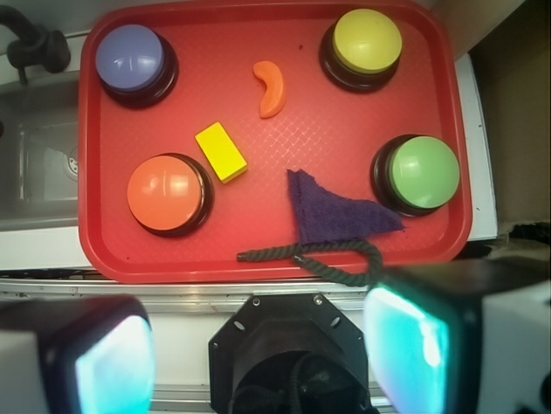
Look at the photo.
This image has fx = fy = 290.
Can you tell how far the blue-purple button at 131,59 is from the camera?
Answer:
Approx. 28.4 centimetres
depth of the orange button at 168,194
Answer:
Approx. 28.2 centimetres
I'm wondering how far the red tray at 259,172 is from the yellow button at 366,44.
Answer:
Approx. 17.0 centimetres
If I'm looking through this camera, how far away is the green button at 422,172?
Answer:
Approx. 27.6 centimetres
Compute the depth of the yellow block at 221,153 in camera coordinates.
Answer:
Approx. 29.7 centimetres
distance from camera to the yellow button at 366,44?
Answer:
Approx. 28.0 centimetres
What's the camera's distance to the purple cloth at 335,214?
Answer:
Approx. 29.1 centimetres
